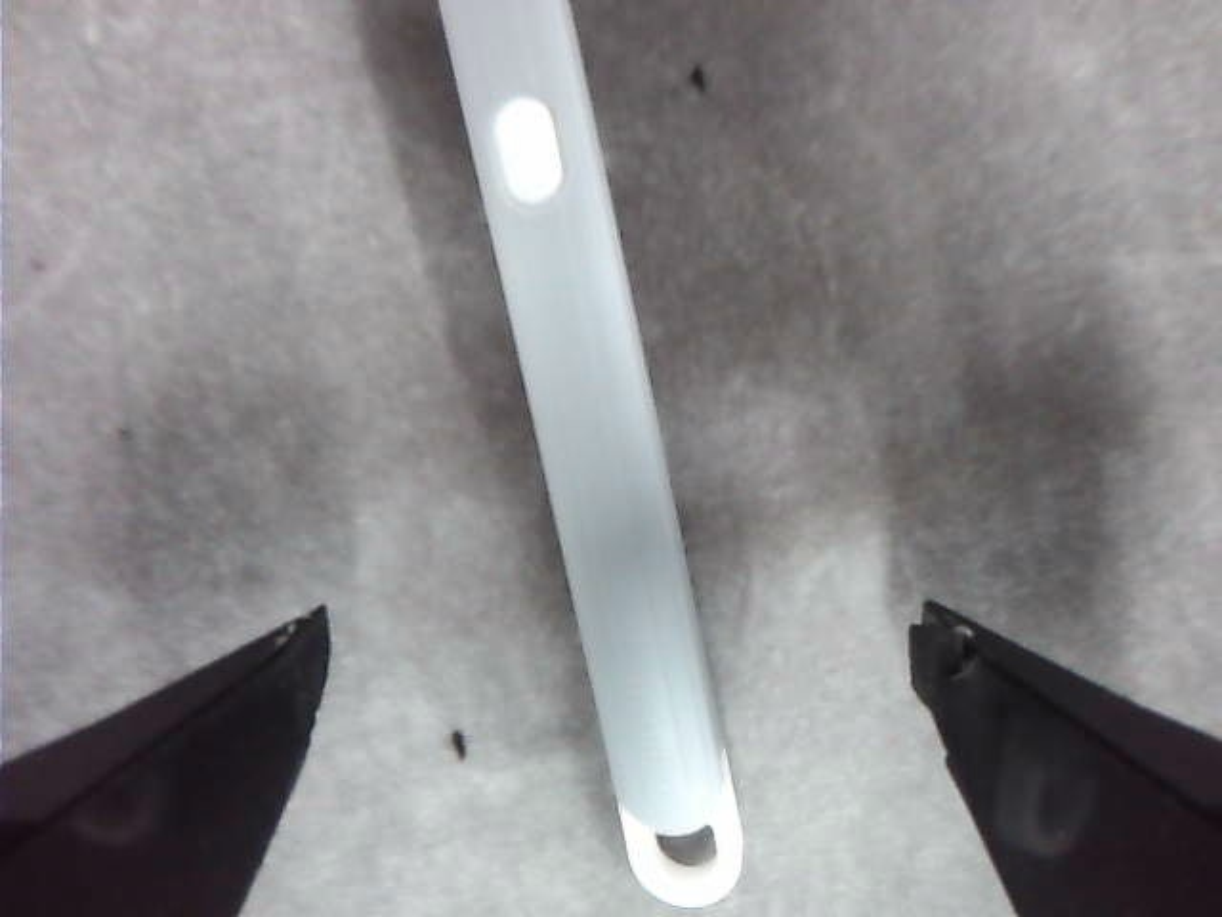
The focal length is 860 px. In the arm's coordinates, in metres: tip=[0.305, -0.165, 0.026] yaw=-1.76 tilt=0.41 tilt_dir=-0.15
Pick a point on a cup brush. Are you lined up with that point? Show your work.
Cup brush: at (596, 478)
Where the gripper would land: (625, 632)
Offset right in the picture ≈ -0.004 m
Offset up in the picture ≈ 0.024 m
Picture right, in the arm's axes = (cos(yaw), sin(yaw)) = (cos(-1.76), sin(-1.76)) = (-0.188, -0.982)
Picture up, in the arm's axes = (-sin(yaw), cos(yaw)) = (0.982, -0.188)
Move = offset right · picture right + offset up · picture up = -0.004 · (-0.188, -0.982) + 0.024 · (0.982, -0.188) = (0.024, -0.001) m
Target = tip + move = (0.305, -0.165) + (0.024, -0.001) = (0.329, -0.166) m
Distance to move = √(0.024² + (-0.001)²) = 0.024 m
Lined up (within 0.02 m)? 0.024 ≥ 0.02, so no
